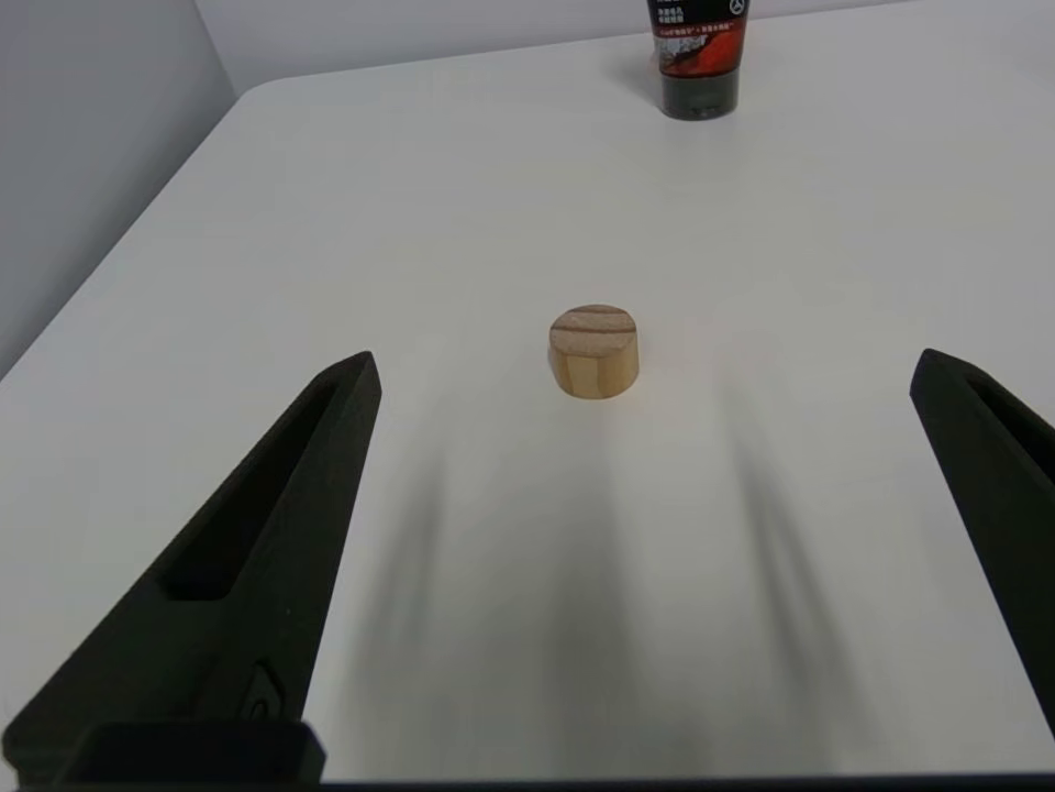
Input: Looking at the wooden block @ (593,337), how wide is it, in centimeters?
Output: About 3.1 centimeters
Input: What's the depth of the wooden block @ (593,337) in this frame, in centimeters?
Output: About 25.5 centimeters
